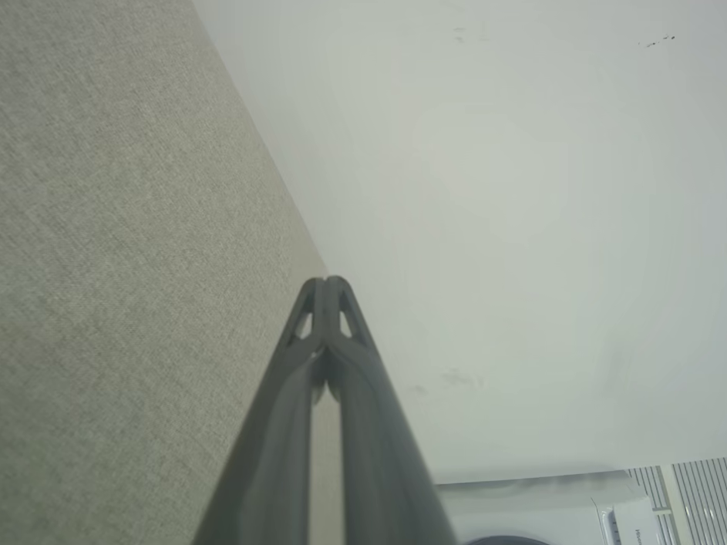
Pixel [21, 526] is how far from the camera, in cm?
11.9 centimetres.

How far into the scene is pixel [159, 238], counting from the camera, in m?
0.200 metres.

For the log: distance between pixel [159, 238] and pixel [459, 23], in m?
0.504 metres.

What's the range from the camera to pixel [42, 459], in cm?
12.8 centimetres.

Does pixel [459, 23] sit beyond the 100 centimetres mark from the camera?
No.

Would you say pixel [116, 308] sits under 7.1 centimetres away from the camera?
No.

